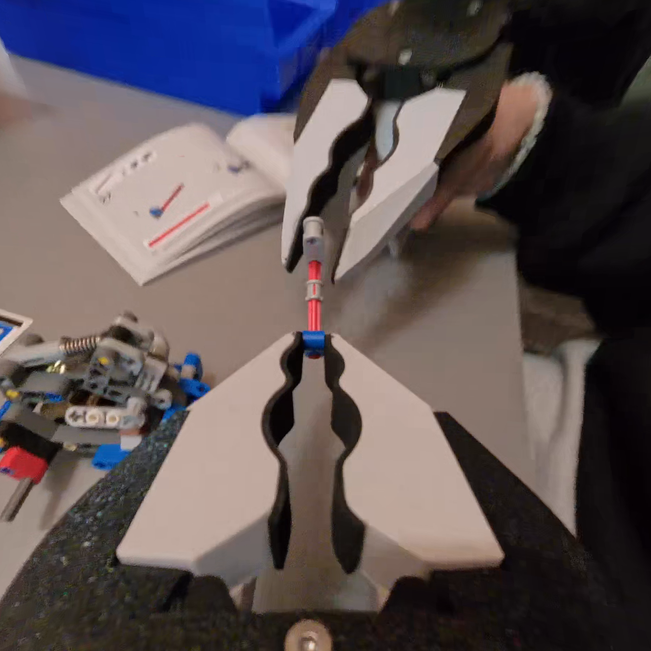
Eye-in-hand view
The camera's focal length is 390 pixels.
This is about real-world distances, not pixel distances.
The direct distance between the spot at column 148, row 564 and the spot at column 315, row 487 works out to twelve centimetres.
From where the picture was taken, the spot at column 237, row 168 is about twenty-nine centimetres away.
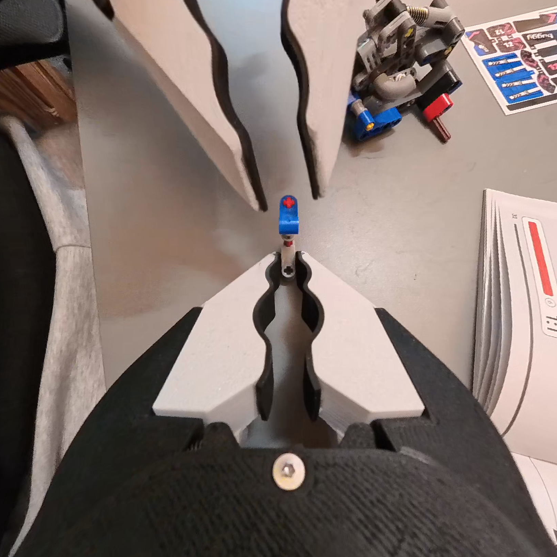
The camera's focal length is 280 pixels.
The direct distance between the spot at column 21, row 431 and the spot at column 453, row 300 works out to twenty-six centimetres.
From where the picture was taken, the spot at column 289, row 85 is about nineteen centimetres away.
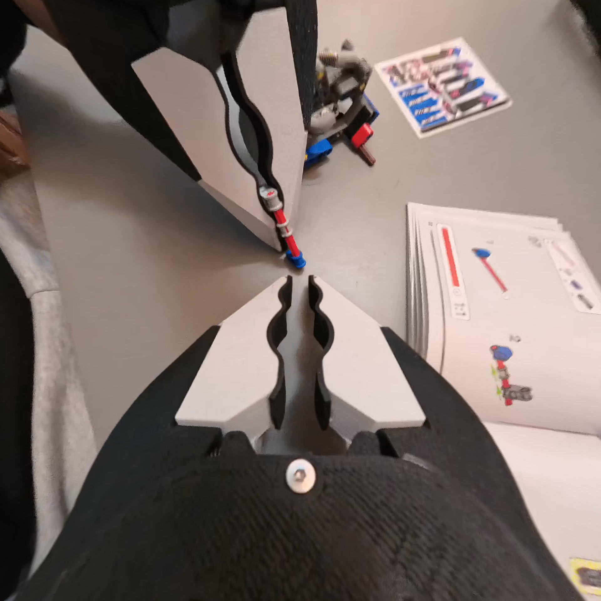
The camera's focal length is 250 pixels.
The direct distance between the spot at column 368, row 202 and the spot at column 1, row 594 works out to thirty-three centimetres.
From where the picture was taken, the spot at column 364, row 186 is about eighteen centimetres away.
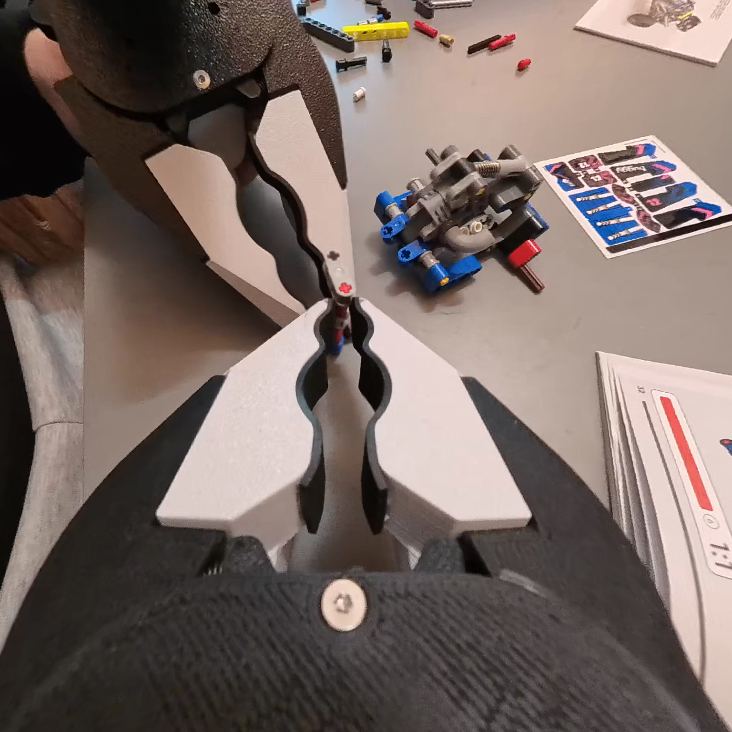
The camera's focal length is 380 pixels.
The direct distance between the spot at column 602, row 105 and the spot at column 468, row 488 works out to thirty-one centimetres.
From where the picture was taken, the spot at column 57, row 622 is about five centimetres away.
